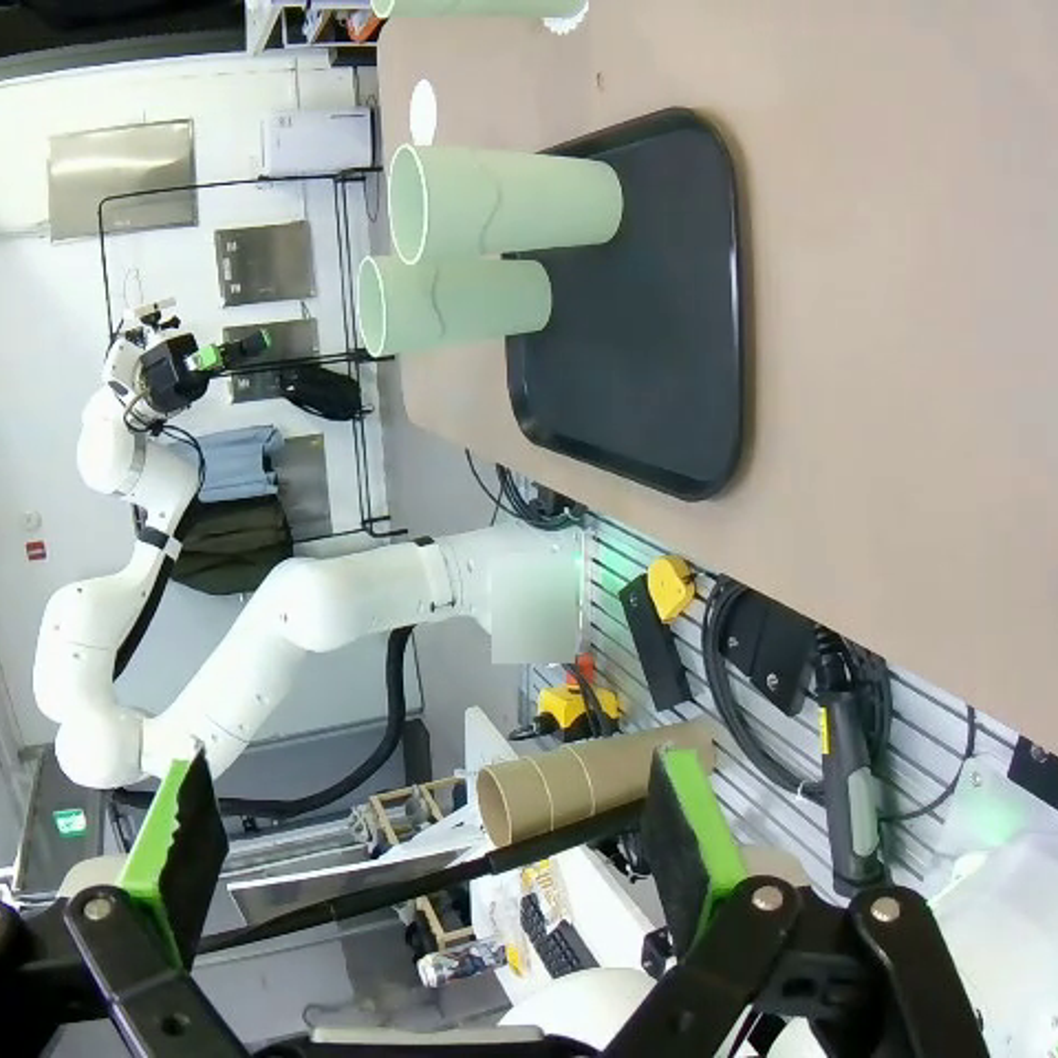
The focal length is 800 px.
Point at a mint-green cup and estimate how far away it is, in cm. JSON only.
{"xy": [468, 298], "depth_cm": 64.4}
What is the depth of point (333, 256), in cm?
420.5
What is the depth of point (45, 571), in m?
4.252
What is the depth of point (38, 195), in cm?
370.8
